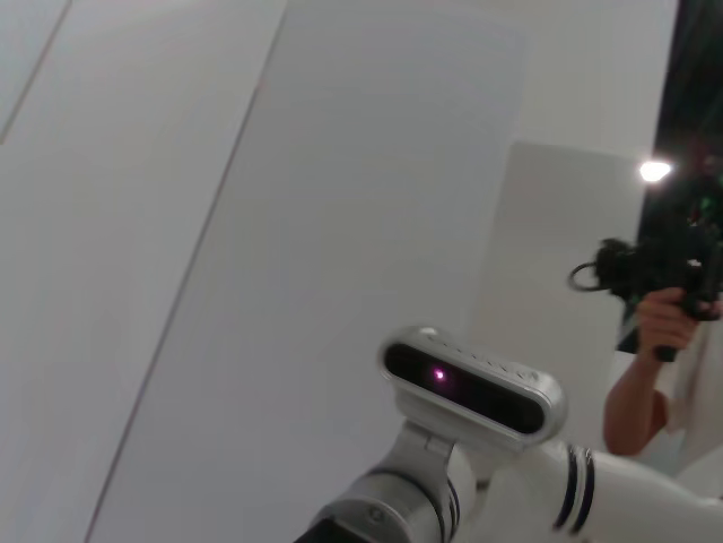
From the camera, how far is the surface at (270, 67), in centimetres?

100.9 centimeters

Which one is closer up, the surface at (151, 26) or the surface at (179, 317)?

The surface at (151, 26)

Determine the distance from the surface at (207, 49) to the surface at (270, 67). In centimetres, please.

17.5 centimeters

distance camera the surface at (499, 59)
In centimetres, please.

100.3 centimeters

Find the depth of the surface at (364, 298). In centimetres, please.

89.9 centimeters

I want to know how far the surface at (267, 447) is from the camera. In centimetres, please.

85.2 centimeters

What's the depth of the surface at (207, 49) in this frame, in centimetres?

84.6 centimeters

